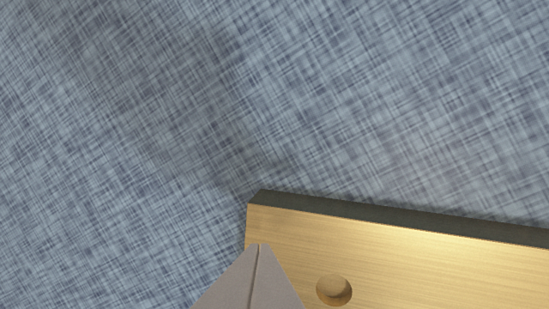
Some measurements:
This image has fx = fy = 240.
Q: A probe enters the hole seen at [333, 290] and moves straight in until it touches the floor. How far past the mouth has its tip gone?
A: around 0.7 cm
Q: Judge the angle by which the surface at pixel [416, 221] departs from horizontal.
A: around 90 deg
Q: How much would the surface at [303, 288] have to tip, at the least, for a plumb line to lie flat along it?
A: around 90 deg
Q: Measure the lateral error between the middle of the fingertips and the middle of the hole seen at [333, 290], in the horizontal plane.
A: around 5.0 cm
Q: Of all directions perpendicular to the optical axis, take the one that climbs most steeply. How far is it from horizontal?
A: around 14 deg
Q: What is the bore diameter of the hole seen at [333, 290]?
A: around 2.1 cm
